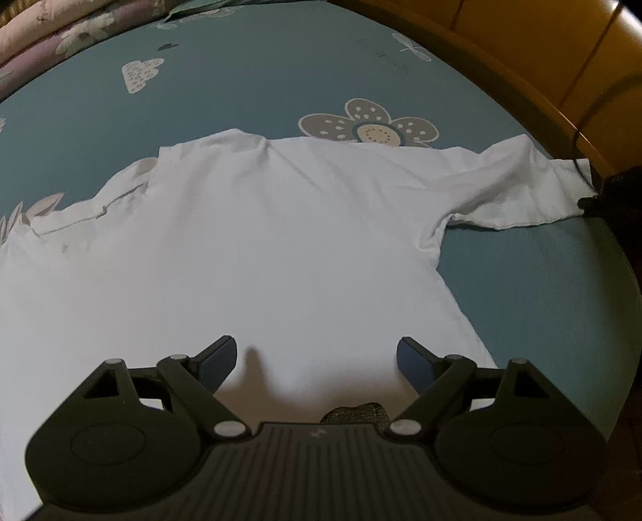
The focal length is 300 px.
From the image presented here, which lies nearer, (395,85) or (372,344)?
(372,344)

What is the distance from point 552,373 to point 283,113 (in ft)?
1.234

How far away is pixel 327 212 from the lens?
23.6cm

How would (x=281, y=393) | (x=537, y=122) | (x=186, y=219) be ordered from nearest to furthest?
(x=281, y=393), (x=186, y=219), (x=537, y=122)

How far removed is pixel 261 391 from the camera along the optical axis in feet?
0.577

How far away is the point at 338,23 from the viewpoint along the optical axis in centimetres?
47.9

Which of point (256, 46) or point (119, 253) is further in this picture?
point (256, 46)

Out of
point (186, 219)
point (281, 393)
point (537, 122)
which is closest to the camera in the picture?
point (281, 393)

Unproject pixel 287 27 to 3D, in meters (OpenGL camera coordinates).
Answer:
(-0.051, 0.481, -0.439)

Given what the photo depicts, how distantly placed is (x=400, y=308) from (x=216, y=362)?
0.442ft

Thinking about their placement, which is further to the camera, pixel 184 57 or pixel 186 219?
pixel 184 57

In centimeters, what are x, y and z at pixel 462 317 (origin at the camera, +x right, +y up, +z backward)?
(11.3, -3.2, -20.9)

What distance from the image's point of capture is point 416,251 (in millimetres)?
227

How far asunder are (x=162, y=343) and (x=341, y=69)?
0.412m

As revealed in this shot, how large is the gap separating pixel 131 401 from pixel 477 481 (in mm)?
87

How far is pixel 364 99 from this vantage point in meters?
0.327

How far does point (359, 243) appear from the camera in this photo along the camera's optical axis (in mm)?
227

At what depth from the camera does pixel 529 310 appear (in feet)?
0.724

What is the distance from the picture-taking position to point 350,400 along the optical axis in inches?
7.03

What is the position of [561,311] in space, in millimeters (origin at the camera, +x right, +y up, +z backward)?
(248, -37, -225)

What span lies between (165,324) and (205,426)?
14.2 cm

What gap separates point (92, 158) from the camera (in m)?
0.247

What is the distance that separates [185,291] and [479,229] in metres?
0.257
